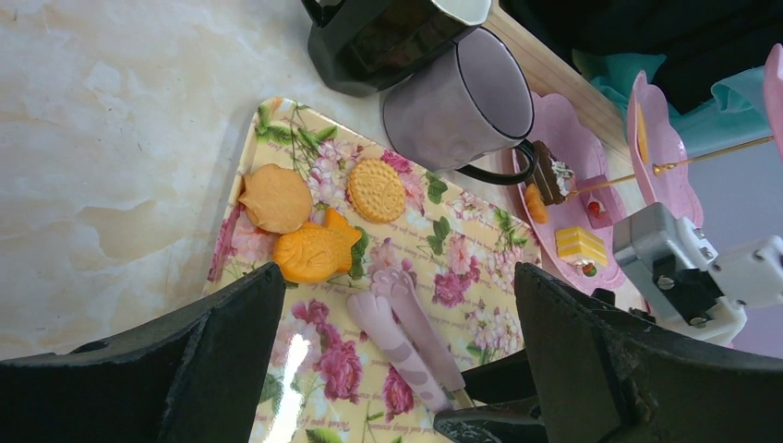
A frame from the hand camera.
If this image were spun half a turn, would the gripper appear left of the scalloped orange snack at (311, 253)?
yes
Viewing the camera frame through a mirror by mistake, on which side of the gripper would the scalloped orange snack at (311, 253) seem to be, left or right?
right
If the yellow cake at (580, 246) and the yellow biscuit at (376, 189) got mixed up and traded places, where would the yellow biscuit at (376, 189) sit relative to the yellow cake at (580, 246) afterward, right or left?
right
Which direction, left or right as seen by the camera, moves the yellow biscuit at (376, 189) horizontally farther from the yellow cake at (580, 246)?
left
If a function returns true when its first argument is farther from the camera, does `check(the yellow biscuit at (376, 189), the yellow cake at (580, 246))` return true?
no
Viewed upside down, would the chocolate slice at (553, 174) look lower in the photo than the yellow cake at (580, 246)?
yes
